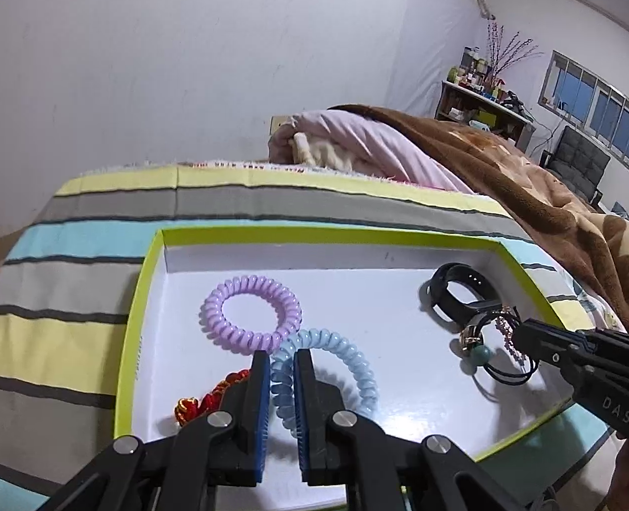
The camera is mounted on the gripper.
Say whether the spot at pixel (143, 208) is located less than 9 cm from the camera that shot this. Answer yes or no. no
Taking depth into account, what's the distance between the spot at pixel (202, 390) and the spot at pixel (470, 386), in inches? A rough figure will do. 6 in
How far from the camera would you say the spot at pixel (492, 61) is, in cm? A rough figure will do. 189 cm
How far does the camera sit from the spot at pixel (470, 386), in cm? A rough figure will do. 16 cm
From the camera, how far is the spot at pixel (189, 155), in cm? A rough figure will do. 113 cm
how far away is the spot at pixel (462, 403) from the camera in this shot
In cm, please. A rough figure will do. 15 cm
